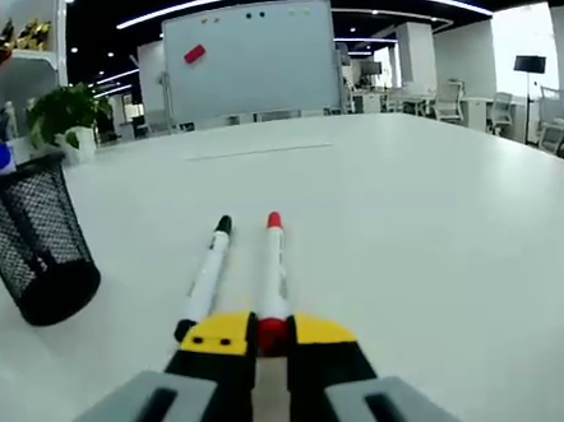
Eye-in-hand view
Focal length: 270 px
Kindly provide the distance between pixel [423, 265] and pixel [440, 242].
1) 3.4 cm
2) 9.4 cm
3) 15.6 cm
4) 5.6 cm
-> 1) 3.4 cm
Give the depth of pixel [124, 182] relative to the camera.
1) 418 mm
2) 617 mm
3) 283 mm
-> 1) 418 mm
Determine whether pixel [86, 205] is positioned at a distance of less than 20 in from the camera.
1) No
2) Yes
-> 2) Yes
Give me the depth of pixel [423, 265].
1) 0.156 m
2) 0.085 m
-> 1) 0.156 m
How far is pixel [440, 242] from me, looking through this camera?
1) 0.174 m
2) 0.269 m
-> 1) 0.174 m
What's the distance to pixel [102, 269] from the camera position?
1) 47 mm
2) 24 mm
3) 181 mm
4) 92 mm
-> 3) 181 mm
